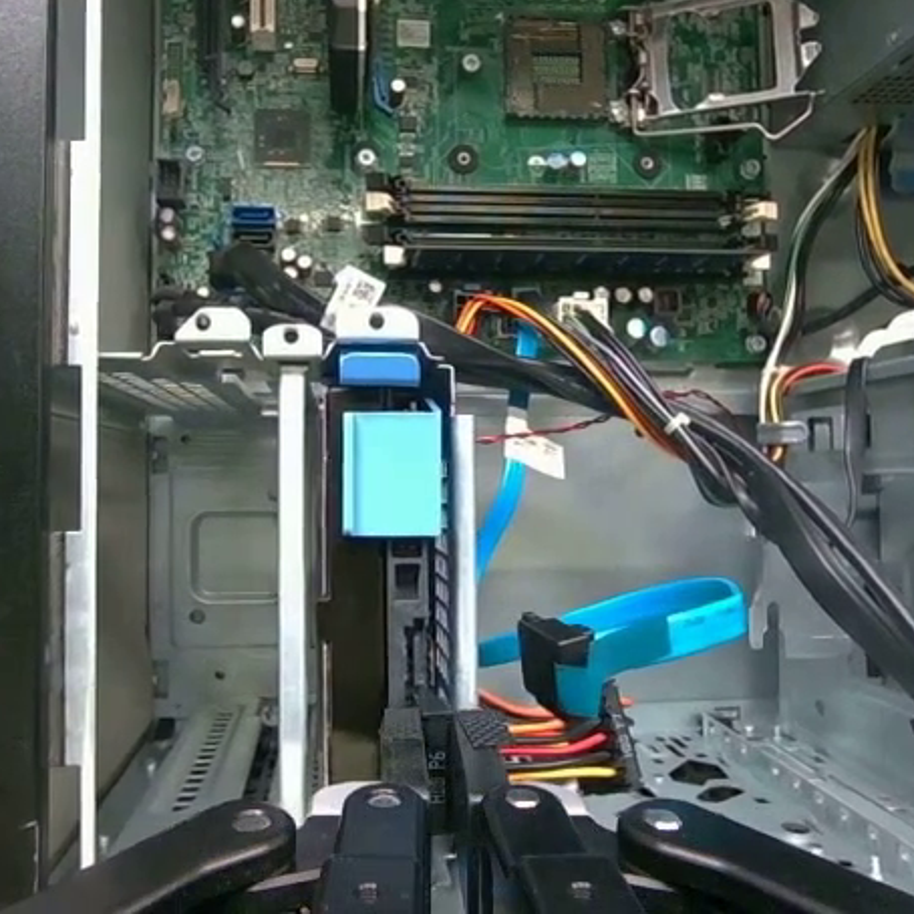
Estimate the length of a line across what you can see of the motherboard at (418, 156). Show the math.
Physical size: about 24.1 cm
Endpoints: (158, 156), (762, 156)
Apparent size = 762 - 158 = 604 px
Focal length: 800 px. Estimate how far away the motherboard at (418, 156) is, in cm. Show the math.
Distance from the camera = focal length * physical size / apparent size = 800 * 24.1 / 604 = 31.9 cm
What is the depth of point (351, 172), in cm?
31.2
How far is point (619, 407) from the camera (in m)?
0.263
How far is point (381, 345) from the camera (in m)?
0.169
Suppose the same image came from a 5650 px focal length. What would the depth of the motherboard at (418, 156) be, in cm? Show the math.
Distance from the camera = focal length * physical size / apparent size = 5650 * 24.1 / 604 = 225.4 cm
